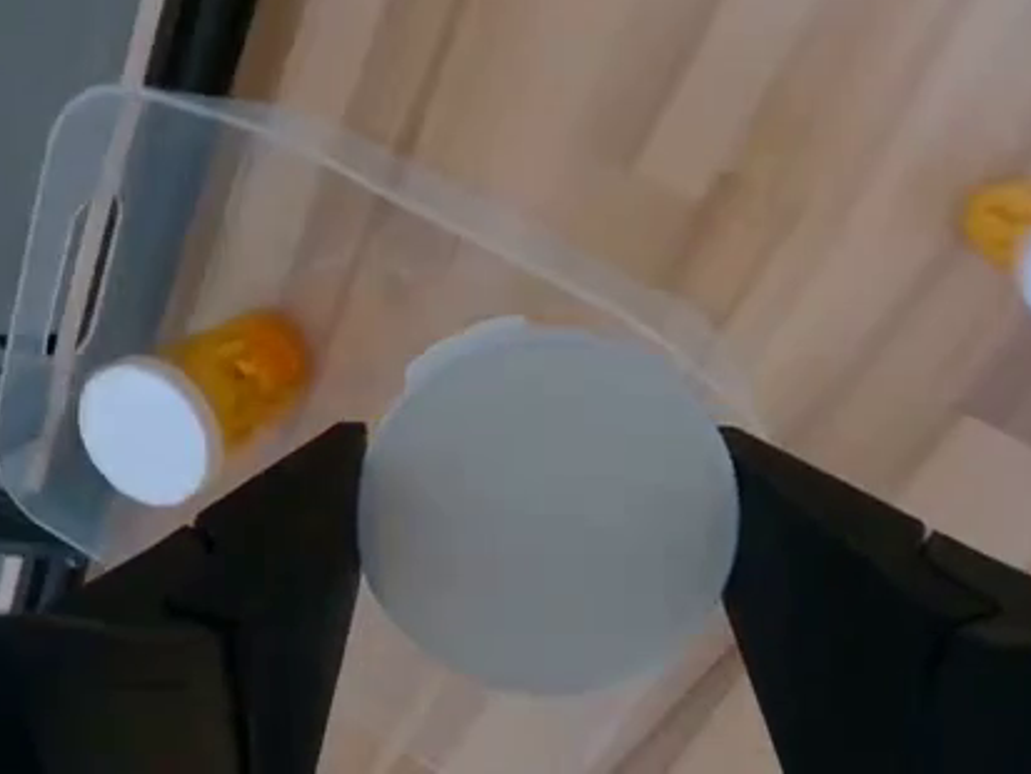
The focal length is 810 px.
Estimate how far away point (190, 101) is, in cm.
21.1
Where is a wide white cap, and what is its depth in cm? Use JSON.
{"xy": [550, 513], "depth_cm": 9.4}
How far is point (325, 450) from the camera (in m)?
0.10
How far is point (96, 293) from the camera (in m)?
0.25
